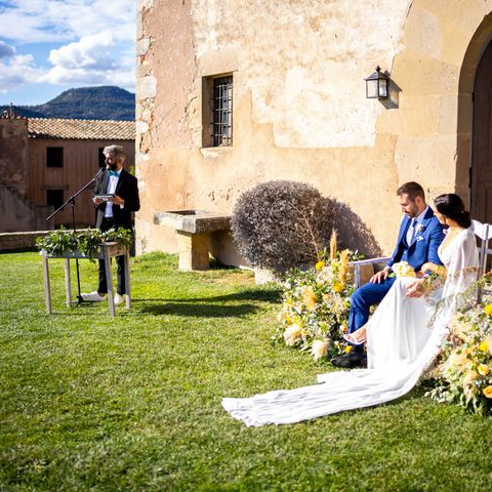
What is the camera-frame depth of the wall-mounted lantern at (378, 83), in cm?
709.8
